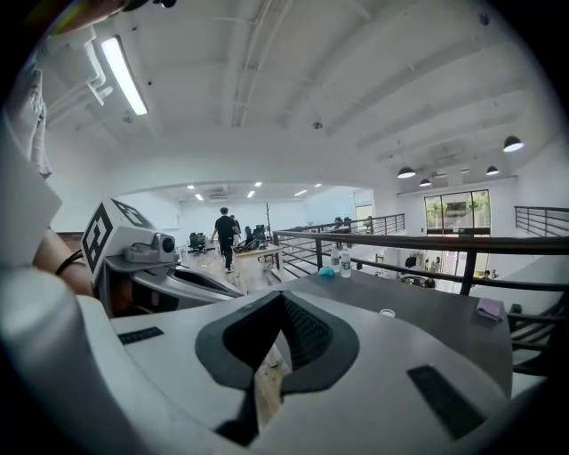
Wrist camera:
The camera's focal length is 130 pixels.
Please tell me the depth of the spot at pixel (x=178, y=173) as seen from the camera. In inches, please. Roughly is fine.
Approx. 86 inches
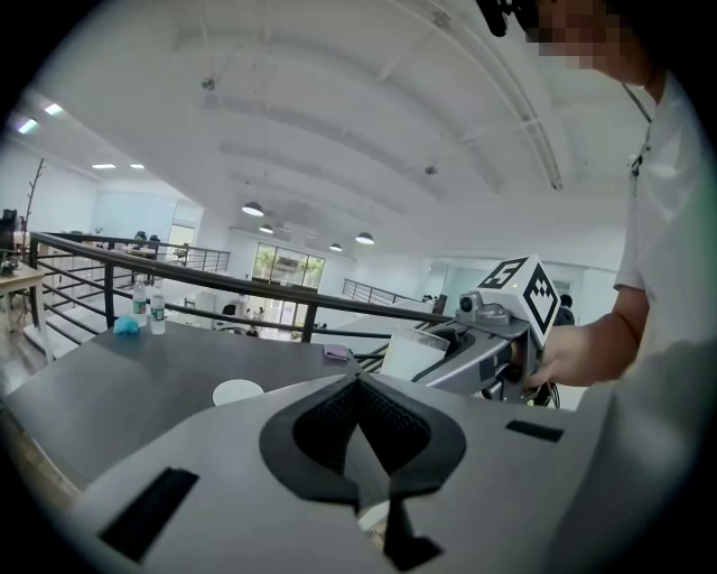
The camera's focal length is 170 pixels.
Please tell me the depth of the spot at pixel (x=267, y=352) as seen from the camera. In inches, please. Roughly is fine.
Approx. 28 inches
